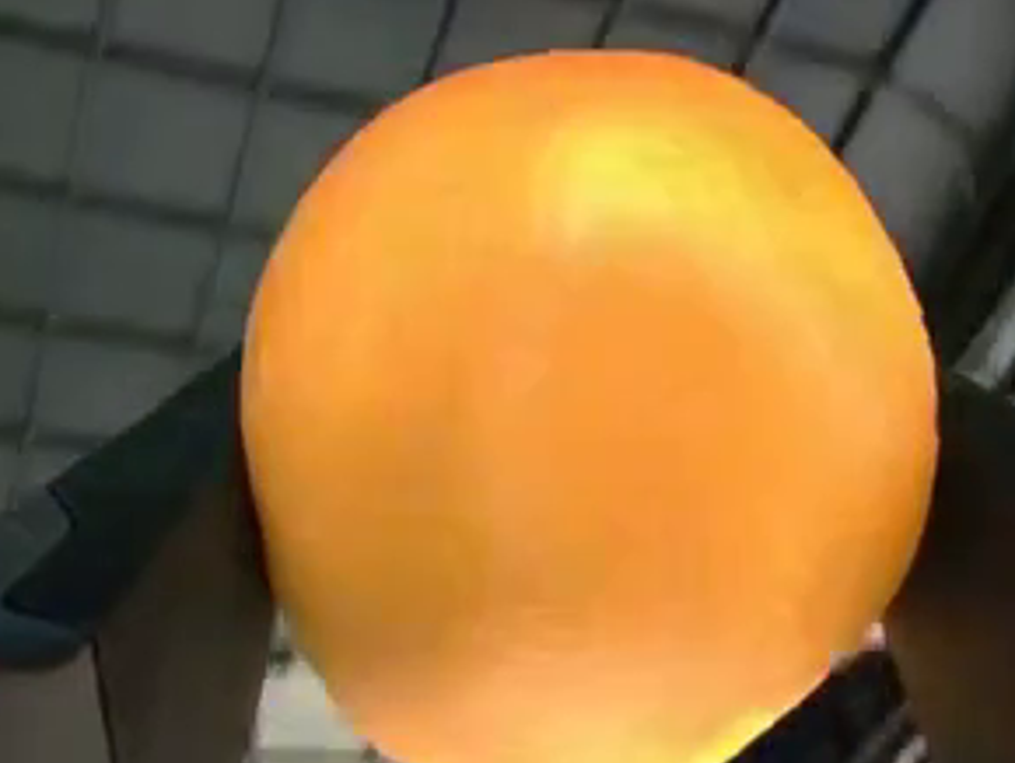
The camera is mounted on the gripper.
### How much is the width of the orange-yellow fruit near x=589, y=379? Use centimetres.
approximately 5.0 centimetres

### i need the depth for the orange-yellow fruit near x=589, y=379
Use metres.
approximately 0.072 metres

